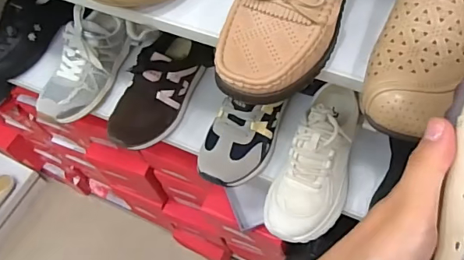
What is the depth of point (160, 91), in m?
0.65
